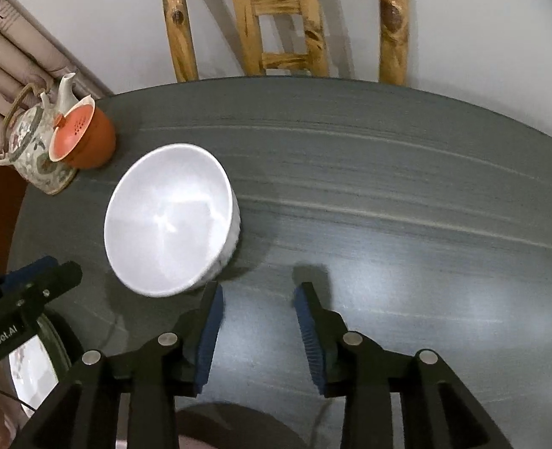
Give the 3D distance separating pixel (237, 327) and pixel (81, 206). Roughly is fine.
~25 centimetres.
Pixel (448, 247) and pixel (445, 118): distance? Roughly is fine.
~13 centimetres.
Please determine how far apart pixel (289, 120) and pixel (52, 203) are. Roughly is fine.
~36 centimetres.
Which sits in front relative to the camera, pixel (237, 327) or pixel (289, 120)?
Pixel (237, 327).
